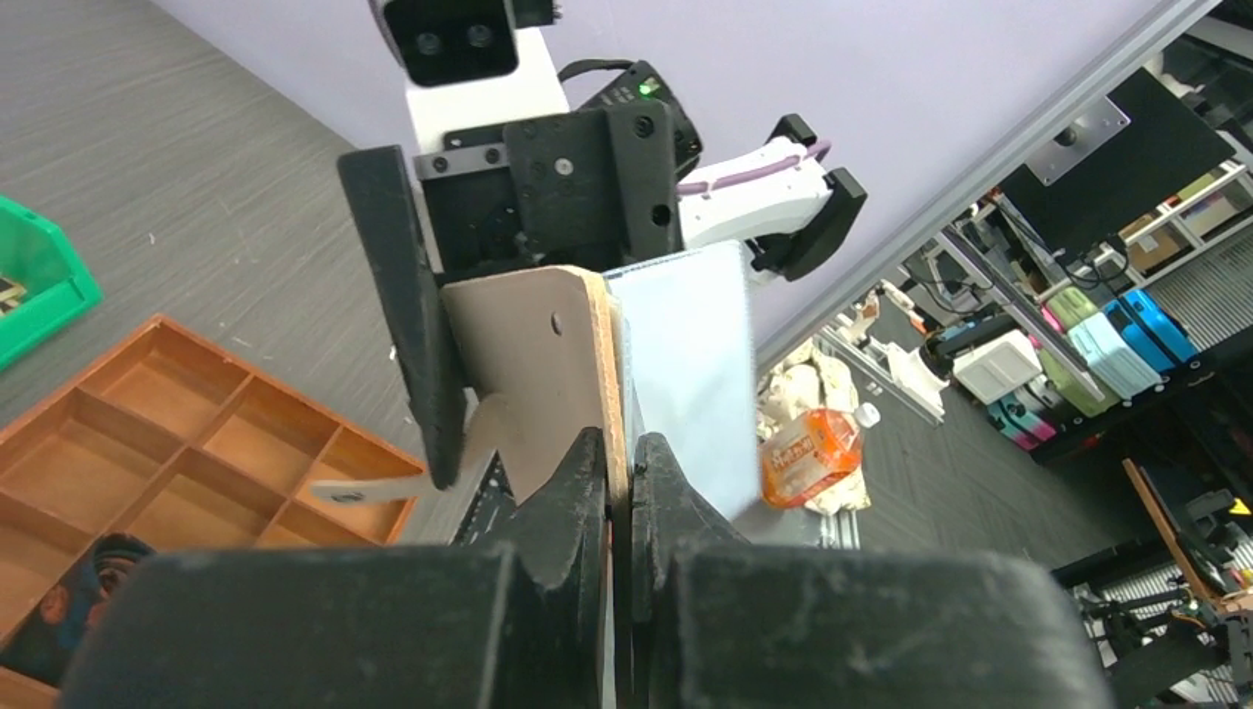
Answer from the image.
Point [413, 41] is 17 inches above the tabletop.
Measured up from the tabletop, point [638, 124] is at 18 inches.
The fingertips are 18 inches off the tabletop.
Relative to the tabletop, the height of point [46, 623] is 2 inches.
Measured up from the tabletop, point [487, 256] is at 15 inches.
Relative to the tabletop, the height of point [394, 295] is 15 inches.
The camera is 22 inches above the tabletop.
